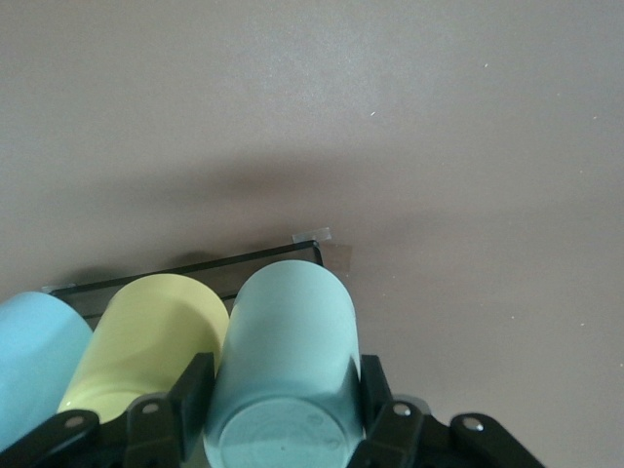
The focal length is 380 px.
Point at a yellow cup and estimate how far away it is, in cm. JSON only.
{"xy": [163, 319], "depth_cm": 18.6}
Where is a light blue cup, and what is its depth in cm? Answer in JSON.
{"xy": [285, 405], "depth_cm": 12.0}
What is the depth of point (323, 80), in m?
0.270
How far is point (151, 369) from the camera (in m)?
0.162
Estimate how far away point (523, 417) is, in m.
0.369
